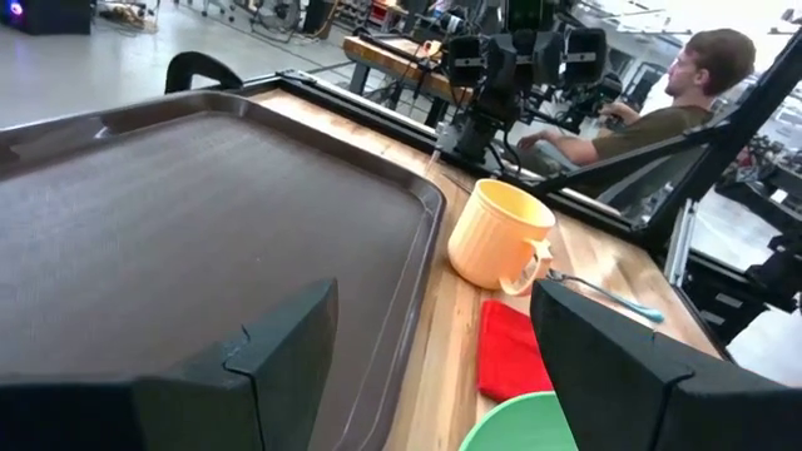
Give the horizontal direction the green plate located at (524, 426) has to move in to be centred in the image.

Left

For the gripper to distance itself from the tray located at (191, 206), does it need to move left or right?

Right

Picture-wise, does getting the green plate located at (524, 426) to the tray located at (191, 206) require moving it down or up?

Up

